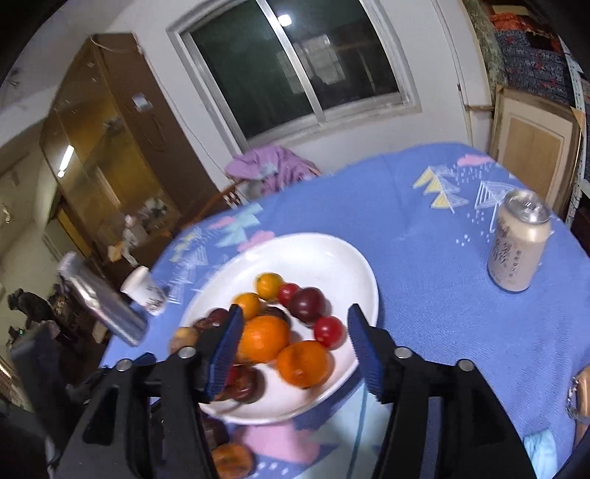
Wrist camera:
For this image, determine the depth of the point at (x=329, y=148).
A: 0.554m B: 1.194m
B

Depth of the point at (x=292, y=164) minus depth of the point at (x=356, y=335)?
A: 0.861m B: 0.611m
A

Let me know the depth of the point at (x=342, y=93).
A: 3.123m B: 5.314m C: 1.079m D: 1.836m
C

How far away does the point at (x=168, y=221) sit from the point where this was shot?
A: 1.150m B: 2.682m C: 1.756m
A

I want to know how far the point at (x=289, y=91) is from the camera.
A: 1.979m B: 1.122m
B

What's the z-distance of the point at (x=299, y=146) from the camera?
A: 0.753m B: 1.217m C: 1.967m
B

